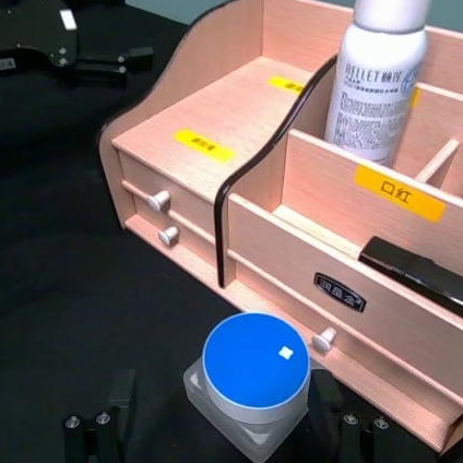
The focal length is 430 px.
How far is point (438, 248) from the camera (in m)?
0.232
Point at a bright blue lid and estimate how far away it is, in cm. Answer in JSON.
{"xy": [256, 363], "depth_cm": 21.4}
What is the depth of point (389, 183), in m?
0.231
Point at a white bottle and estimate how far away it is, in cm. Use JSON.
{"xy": [384, 44], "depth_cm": 21.0}
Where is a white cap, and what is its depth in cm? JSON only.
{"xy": [387, 8], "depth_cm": 20.0}
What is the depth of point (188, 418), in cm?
25.4
